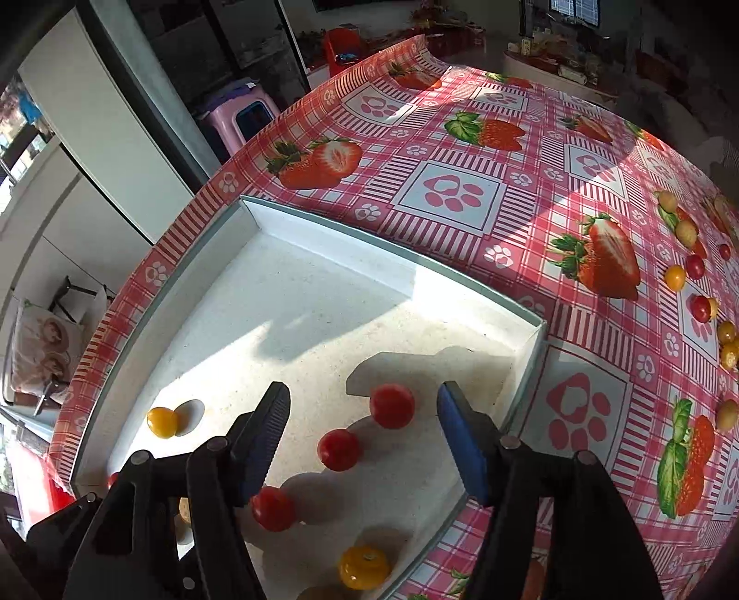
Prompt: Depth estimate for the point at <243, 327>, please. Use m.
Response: The depth is 0.170 m.

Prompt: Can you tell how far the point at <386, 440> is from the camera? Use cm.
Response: It's 12.8 cm away.

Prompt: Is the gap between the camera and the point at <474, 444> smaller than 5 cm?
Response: No

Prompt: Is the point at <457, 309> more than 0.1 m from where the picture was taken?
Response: Yes

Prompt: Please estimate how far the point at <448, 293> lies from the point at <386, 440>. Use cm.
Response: roughly 7.8 cm

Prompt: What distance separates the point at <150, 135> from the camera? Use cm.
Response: Close to 67.6 cm.

